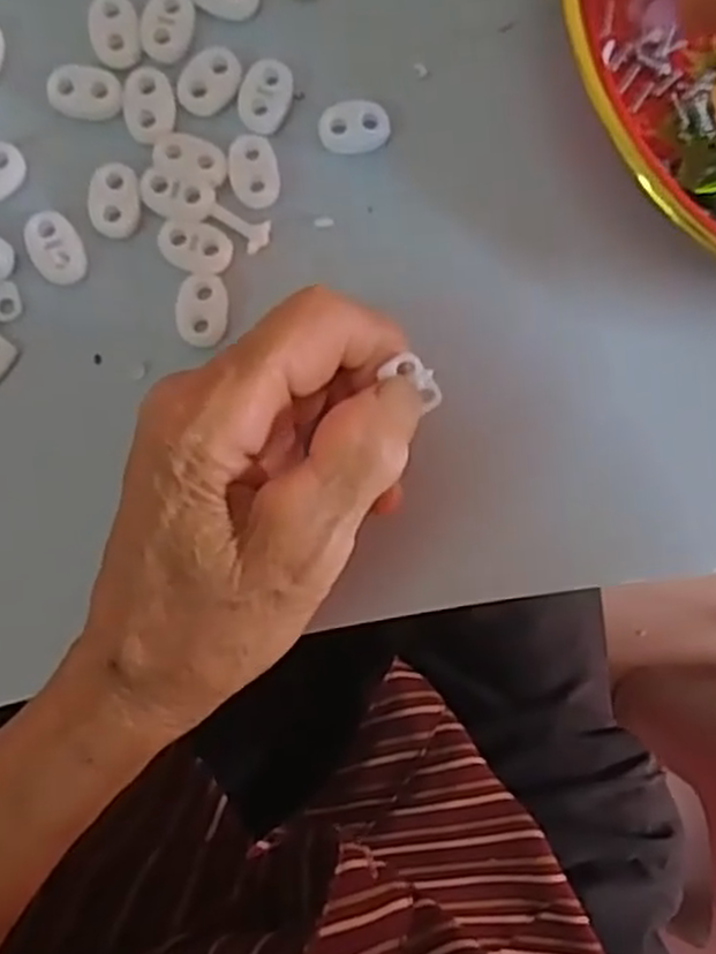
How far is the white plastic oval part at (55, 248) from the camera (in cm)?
26.8
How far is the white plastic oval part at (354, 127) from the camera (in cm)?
27.6
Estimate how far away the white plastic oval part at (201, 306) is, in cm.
27.2
